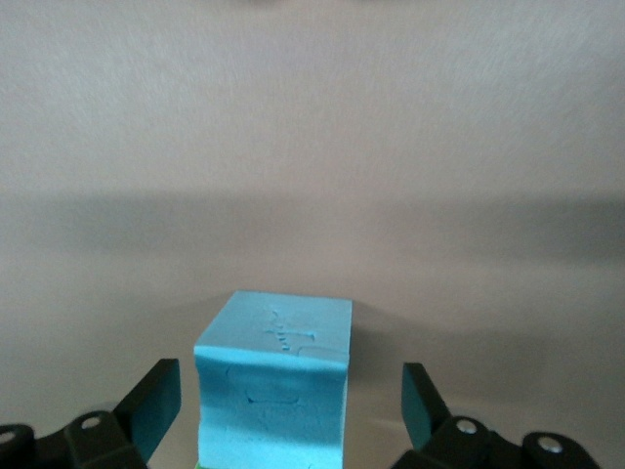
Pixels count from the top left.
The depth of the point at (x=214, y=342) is 5.8 in.
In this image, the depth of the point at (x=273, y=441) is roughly 5.9 in.
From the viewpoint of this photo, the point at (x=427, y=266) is 7.4 in away.
